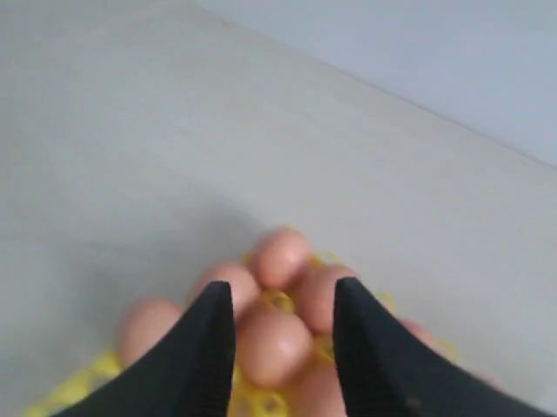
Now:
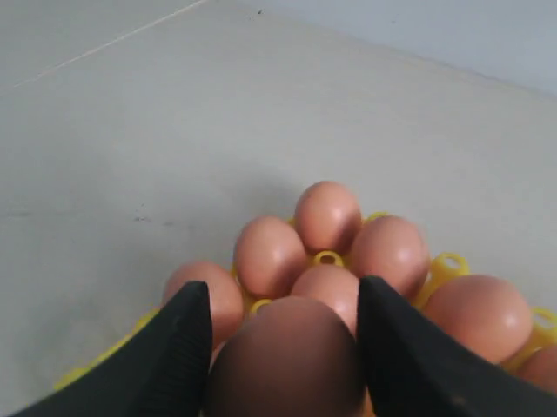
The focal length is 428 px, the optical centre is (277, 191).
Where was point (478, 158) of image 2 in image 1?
[409, 189]
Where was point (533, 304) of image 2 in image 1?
[447, 331]
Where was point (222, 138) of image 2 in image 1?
[174, 153]
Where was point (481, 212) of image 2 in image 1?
[410, 243]
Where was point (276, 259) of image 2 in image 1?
[234, 300]
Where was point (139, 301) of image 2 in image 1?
[96, 327]
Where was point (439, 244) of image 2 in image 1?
[373, 273]
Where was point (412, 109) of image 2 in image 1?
[355, 134]
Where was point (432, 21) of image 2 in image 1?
[377, 49]
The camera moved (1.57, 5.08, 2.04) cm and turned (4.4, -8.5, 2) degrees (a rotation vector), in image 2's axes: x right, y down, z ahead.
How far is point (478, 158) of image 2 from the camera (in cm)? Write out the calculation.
Match in image 1: (409, 189)
Lens distortion: small
Without the rotation = (409, 189) rotated by (-4.4, 8.5, -2) degrees = (483, 217)
Shift in y = 217 - 158 = 59 px
Pixels from centre = 217 - 191 = 26 px
Depth = (focal length * move down - pixels from centre * move ahead) / shift = (428 * 5.08 - 26 * 2.04) / 59 = (2174.24 - 53.04) / 59 = 2121.2 / 59 = 36.0 cm
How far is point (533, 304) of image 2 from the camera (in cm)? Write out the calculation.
Match in image 1: (447, 331)
Lens distortion: small
Without the rotation = (447, 331) rotated by (-4.4, 8.5, -2) degrees = (538, 373)
Shift in y = 373 - 304 = 69 px
Pixels from centre = 373 - 191 = 182 px
Depth = (focal length * move down - pixels from centre * move ahead) / shift = (428 * 5.08 - 182 * 2.04) / 69 = (2174.24 - 371.28) / 69 = 1802.96 / 69 = 26.1 cm
